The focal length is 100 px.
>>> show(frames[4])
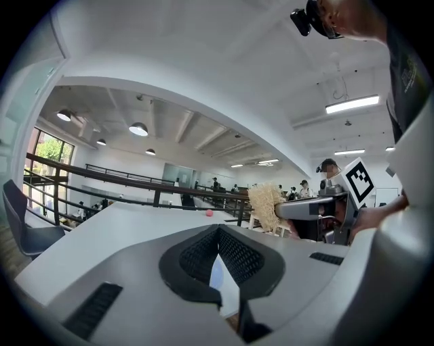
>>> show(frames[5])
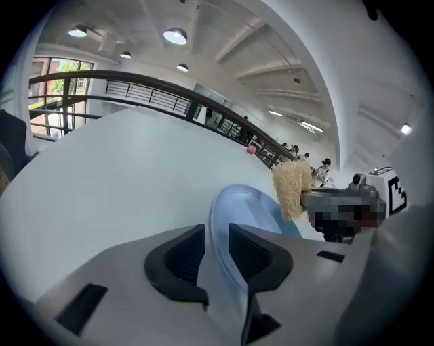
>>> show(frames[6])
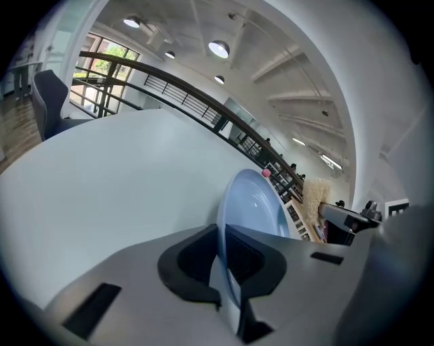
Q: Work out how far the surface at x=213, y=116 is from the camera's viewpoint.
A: Maybe 590.9 cm.
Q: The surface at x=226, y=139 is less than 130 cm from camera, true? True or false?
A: true
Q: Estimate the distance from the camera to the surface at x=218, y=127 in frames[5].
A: Its depth is about 614.0 cm.
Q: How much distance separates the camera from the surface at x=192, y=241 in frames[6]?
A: That's 7.0 cm.
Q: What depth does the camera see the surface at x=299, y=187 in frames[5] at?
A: 13.5 cm from the camera.
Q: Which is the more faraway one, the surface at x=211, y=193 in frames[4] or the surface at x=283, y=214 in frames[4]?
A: That's the surface at x=211, y=193 in frames[4].
